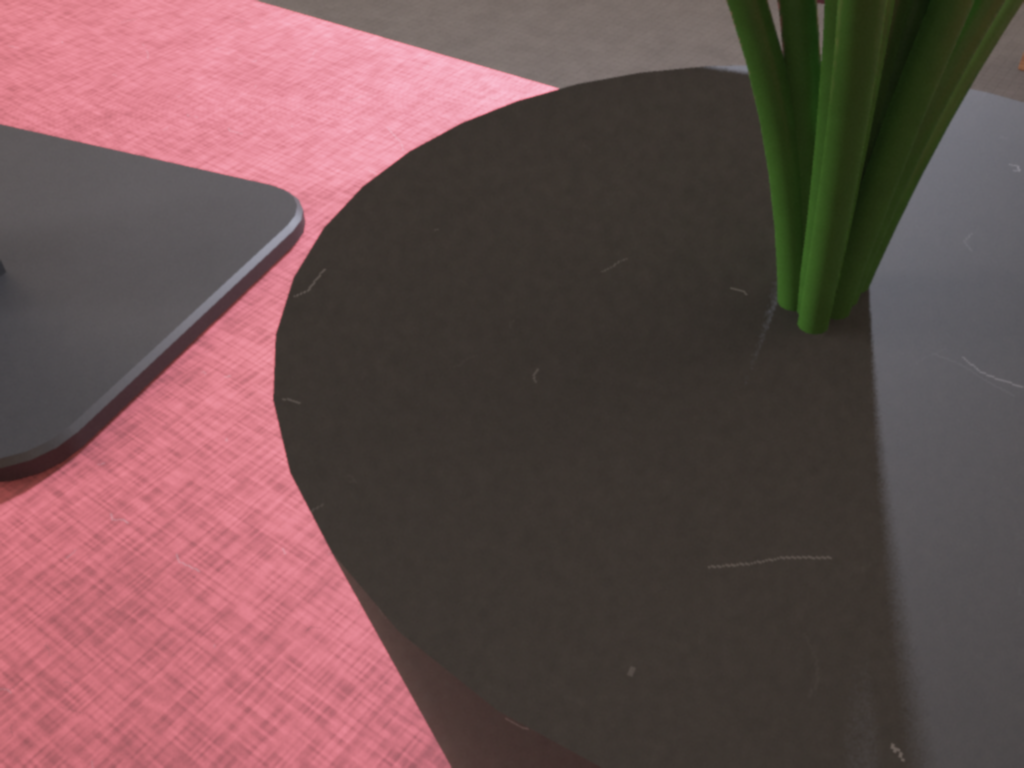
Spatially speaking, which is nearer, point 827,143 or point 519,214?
point 827,143

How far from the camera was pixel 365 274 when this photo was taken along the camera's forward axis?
13.9cm

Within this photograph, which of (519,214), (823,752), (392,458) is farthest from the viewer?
(519,214)

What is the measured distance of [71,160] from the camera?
0.419 m

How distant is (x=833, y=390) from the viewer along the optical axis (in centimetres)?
11.9

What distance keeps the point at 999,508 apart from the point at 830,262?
0.109 feet

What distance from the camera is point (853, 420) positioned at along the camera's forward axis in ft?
0.376

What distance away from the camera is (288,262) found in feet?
1.231

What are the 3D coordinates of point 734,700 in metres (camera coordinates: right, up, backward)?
(0.020, -0.029, -0.088)

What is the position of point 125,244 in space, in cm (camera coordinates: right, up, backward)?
(-14.8, 5.3, -37.0)

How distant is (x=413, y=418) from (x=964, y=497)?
0.063 metres

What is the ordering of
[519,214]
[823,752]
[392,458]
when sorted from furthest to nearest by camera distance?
[519,214] > [392,458] > [823,752]

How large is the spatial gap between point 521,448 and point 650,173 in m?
0.065

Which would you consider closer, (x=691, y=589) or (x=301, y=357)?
(x=691, y=589)

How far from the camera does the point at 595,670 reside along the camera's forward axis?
0.299ft

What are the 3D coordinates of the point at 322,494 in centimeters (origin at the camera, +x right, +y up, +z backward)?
(-2.1, -1.2, -10.8)

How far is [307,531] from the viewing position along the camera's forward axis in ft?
0.906

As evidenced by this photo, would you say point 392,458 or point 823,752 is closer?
point 823,752

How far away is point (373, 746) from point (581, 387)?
143 mm

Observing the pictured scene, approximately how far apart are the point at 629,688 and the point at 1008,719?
0.034 m

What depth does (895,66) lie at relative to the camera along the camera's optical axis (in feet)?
0.347

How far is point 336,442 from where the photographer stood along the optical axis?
0.114 m

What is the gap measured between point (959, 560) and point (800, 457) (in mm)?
20
